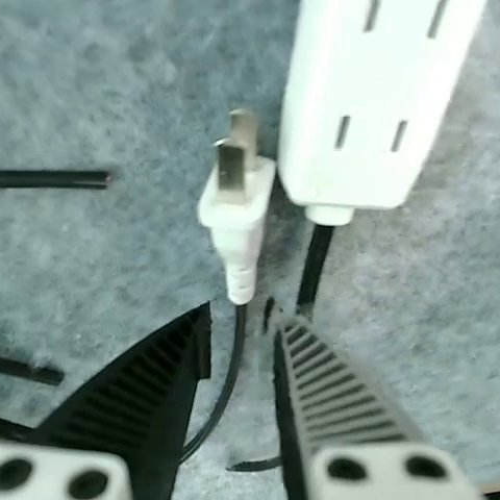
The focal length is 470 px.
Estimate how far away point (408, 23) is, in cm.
8.0
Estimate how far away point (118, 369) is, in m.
0.10
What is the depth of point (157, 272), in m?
0.13
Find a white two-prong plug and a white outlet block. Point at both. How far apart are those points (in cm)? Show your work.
White two-prong plug: at (236, 204), depth ≈ 9.9 cm
White outlet block: at (368, 94), depth ≈ 8.7 cm
Difference in the image plane ≈ 3.1 cm
Depth difference = 9.9 - 8.7 = 1.2 cm
Total distance = √(difference in the image plane² + depth difference²) = √(3.1² + 1.2²) = 3.3 cm
